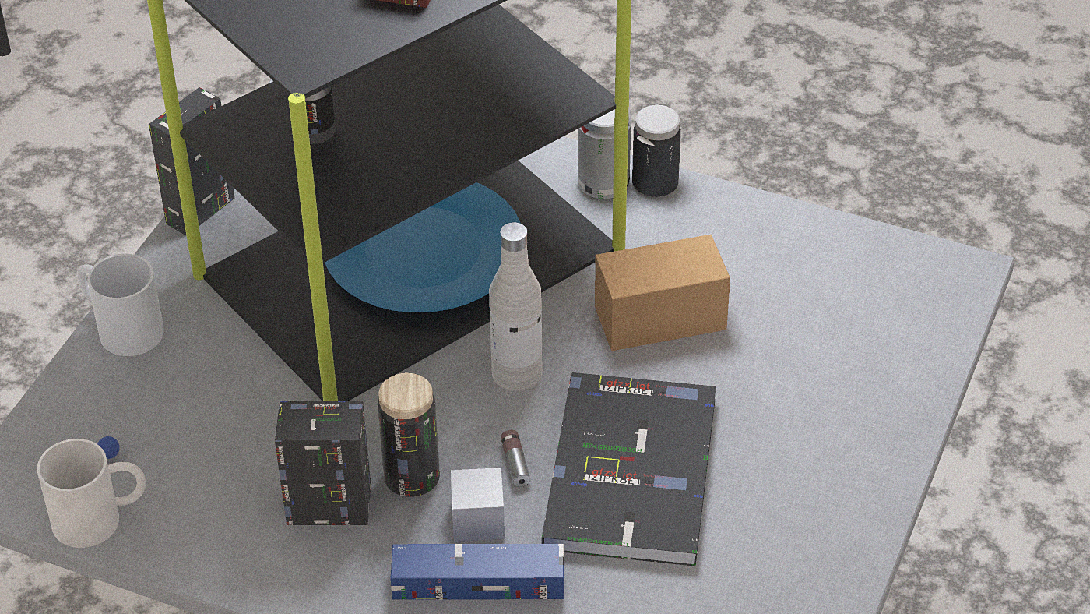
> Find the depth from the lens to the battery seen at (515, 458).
It's 8.3 feet away.
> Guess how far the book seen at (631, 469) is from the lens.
Its depth is about 8.3 feet.
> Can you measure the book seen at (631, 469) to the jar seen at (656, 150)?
Best guess: 1.6 feet.
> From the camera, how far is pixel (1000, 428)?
Roughly 11.7 feet.
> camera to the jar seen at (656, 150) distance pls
Depth: 9.2 feet.
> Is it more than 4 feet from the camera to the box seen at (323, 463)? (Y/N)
Y
